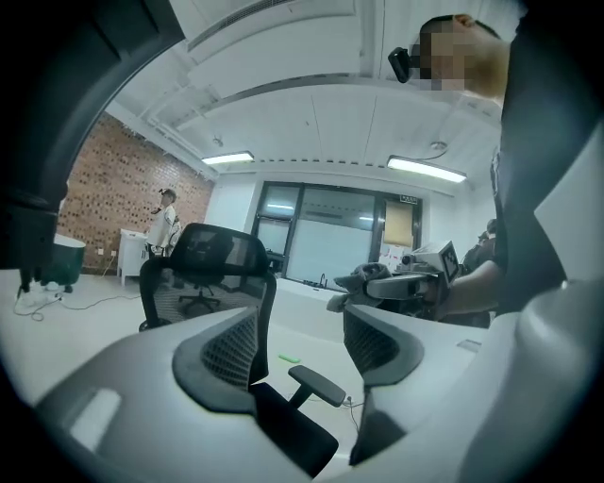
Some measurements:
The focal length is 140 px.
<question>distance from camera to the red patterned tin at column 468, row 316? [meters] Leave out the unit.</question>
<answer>Not in this picture</answer>
<question>What's the depth of the surface at column 189, row 291 in this frame? [meters] Leave out the unit.</question>
<answer>0.4</answer>
<question>So how far is the surface at column 388, row 225 from the chair at column 212, row 278? [meters] Leave out the unit.</question>
<answer>3.0</answer>
<question>Please report the distance between the lens and the surface at column 302, row 142. [meters] Leave out the unit.</question>
<answer>2.2</answer>
